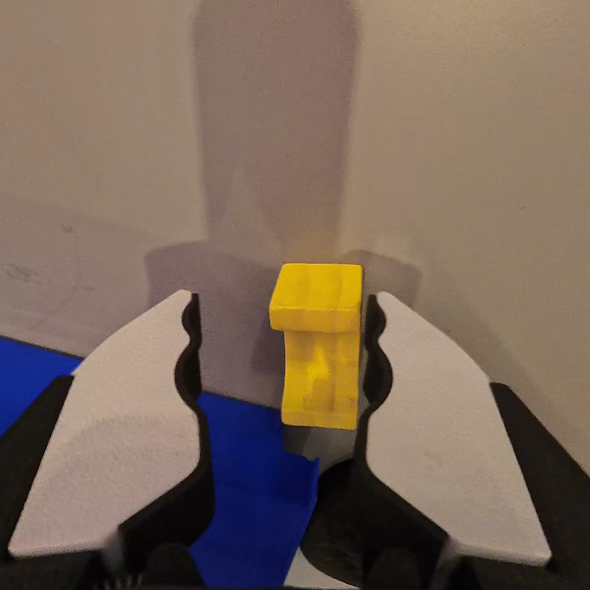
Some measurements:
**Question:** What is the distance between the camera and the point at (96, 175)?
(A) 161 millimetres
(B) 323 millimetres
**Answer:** A

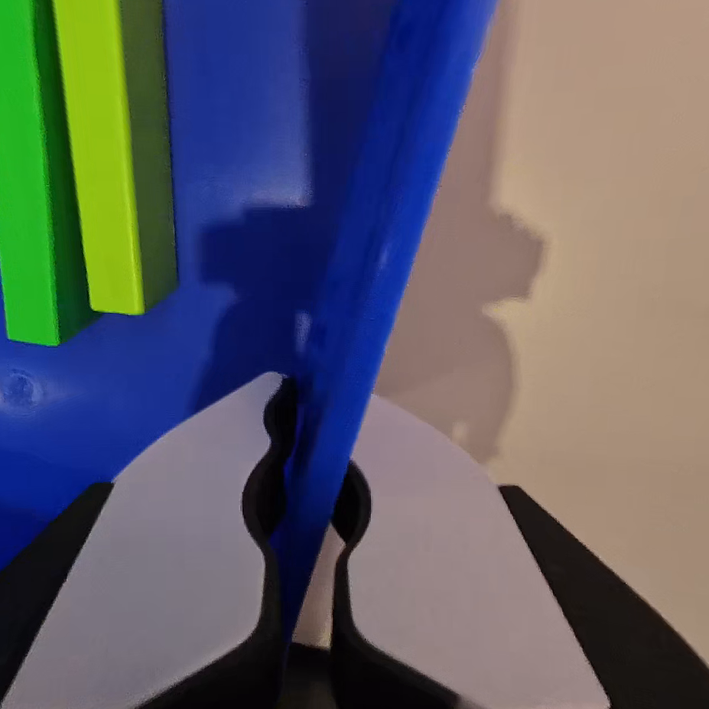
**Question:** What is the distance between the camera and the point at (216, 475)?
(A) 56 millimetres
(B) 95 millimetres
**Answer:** B

